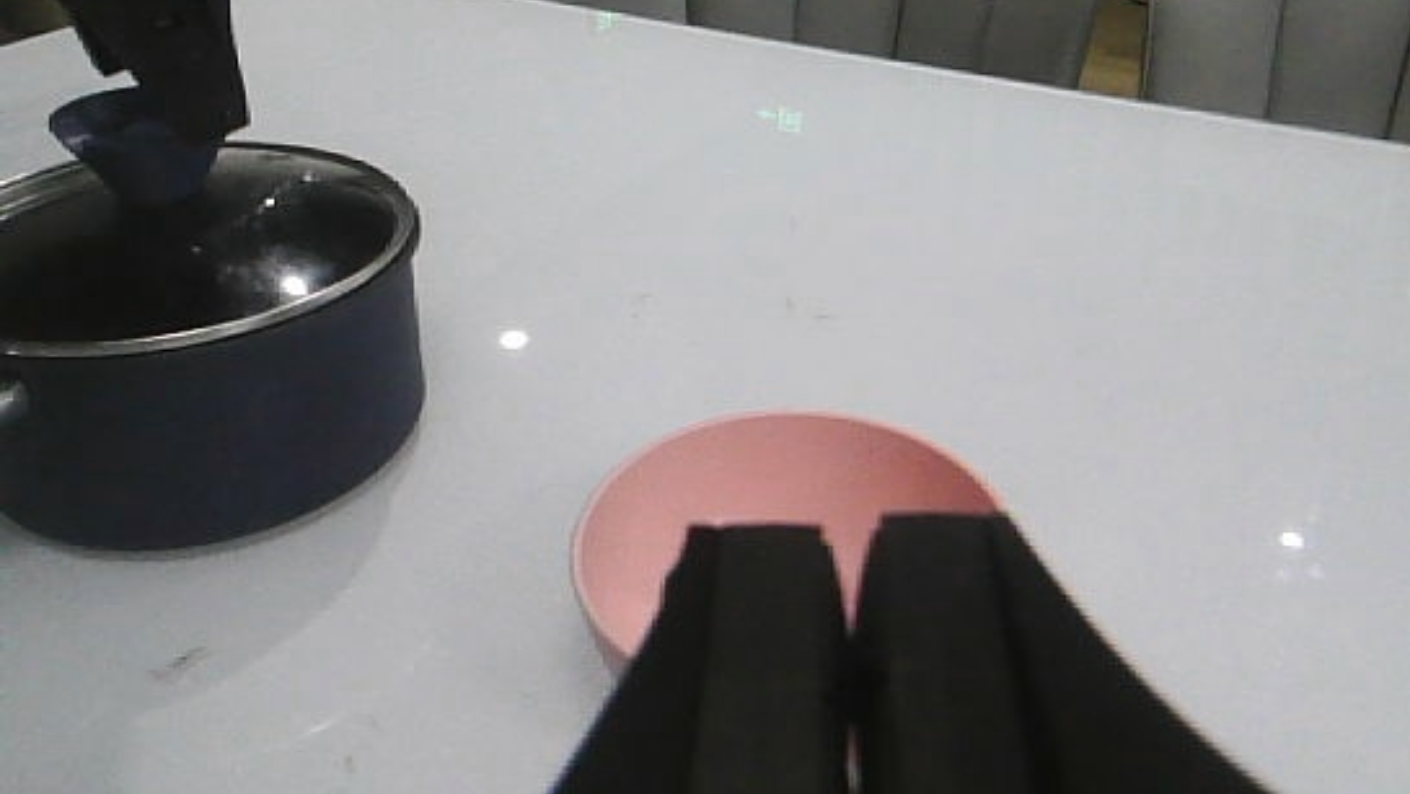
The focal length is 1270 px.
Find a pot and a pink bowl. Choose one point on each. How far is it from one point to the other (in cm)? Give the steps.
Pot: at (210, 350), depth ≈ 41.4 cm
Pink bowl: at (831, 472), depth ≈ 44.0 cm
Offset in the image plane ≈ 20.5 cm
Depth offset = 44.0 - 41.4 = 2.6 cm
Distance = √(offset in the image plane² + depth offset²) = √(20.5² + 2.6²) = 20.7 cm
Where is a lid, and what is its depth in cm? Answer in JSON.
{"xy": [291, 226], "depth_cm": 47.7}
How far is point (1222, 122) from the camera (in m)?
0.88
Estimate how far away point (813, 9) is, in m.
1.48
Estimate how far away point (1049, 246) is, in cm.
70.0
